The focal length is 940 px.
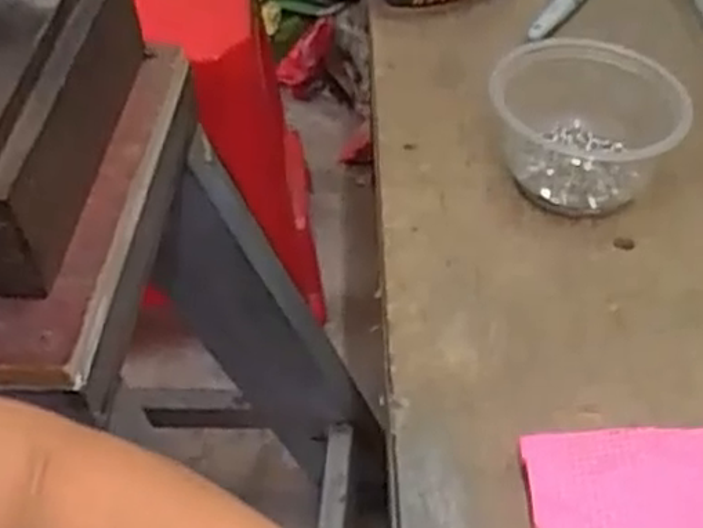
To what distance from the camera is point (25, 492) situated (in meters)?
0.352

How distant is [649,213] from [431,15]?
0.238 metres

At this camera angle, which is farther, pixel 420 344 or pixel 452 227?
pixel 452 227

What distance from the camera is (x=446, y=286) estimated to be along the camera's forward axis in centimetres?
51.2

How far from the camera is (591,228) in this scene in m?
0.537

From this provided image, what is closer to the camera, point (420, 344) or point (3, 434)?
point (3, 434)

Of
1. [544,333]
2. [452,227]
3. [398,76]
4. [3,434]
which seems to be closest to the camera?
[3,434]

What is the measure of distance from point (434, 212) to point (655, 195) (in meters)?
0.135

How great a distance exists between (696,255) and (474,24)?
0.850ft

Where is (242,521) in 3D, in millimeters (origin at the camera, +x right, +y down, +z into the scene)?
(-37, 93, 356)

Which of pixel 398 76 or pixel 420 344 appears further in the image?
pixel 398 76

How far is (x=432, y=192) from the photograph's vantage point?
1.843 ft

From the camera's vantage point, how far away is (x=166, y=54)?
2.371 feet

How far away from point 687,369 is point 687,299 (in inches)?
1.94

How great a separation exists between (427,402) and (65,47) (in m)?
0.310

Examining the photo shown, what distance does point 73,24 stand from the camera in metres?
0.605

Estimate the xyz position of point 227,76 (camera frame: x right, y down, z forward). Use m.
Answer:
(-0.135, -0.216, 1.127)

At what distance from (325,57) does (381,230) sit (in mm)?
1189

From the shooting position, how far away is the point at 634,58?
548 mm

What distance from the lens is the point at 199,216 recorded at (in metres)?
0.813

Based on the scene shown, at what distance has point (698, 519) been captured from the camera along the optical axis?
392 mm

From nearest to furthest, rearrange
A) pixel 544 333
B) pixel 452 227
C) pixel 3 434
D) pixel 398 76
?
1. pixel 3 434
2. pixel 544 333
3. pixel 452 227
4. pixel 398 76

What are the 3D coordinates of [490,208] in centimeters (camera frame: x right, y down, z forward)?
(8.4, -3.3, 55.1)
